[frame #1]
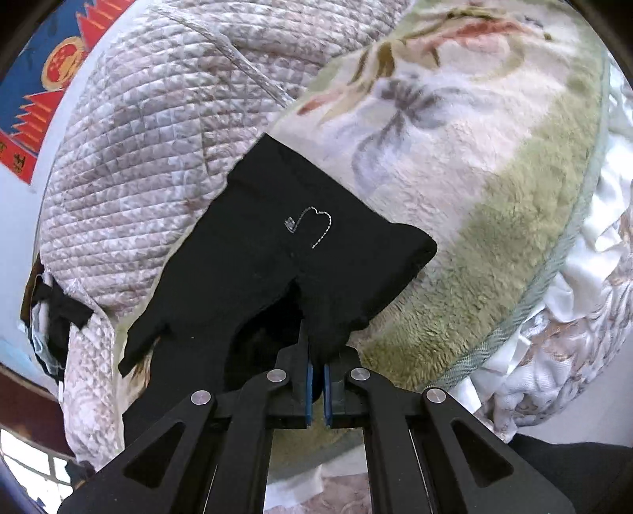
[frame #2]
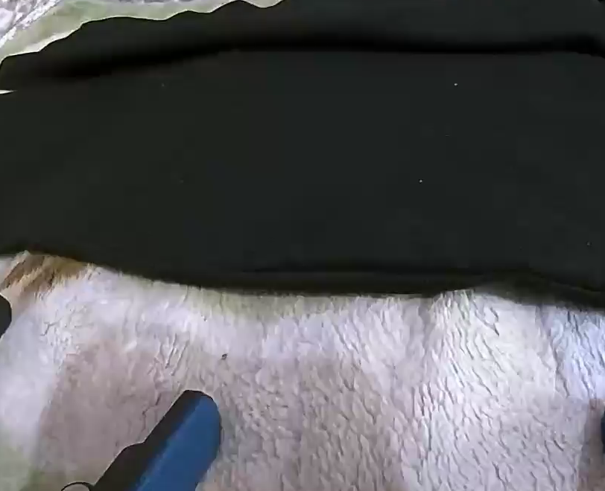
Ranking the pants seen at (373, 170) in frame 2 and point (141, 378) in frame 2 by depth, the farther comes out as the pants seen at (373, 170) in frame 2.
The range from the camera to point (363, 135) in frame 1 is 8.1 inches.
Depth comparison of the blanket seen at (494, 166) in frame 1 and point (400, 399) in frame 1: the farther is the blanket seen at (494, 166) in frame 1.
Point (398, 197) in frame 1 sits 5.9 inches from the camera.
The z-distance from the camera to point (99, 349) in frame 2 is 5.0 inches.
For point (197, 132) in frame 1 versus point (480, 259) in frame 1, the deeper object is point (197, 132) in frame 1.
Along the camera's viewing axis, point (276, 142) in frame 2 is 7.0 inches out.
